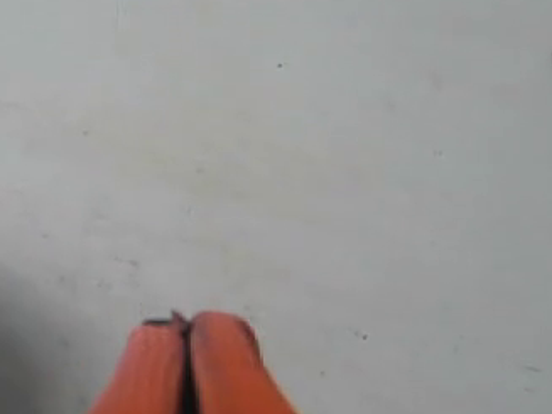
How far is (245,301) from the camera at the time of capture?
1.218 feet

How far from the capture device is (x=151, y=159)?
1.308 ft

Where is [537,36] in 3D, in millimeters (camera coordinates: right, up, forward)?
(130, 86, 429)

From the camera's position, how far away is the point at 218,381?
9.6cm

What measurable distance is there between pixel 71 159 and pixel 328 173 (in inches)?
4.89

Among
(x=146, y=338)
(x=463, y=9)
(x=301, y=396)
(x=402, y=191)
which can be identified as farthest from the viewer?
(x=463, y=9)

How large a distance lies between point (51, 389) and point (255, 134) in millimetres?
151

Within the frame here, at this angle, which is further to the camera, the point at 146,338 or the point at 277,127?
the point at 277,127

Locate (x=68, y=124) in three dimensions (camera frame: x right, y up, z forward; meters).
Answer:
(-0.103, 0.041, 0.406)

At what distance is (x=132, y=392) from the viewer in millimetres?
93

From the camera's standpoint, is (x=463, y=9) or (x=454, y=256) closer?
(x=454, y=256)

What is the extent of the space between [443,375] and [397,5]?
7.48 inches

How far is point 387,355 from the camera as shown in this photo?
363 mm

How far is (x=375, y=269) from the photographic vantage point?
378mm

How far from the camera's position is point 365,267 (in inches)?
14.88

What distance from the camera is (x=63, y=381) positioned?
0.36 meters

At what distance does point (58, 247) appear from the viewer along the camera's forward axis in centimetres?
38.0

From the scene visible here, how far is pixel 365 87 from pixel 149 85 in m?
0.11

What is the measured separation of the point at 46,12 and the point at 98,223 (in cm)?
12.9

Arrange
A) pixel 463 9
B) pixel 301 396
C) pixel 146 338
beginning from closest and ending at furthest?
pixel 146 338 → pixel 301 396 → pixel 463 9

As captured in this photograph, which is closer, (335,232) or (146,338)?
(146,338)

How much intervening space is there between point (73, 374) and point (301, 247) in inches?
4.52

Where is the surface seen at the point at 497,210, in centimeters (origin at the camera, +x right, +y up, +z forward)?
(9.9, -0.1, 39.0)
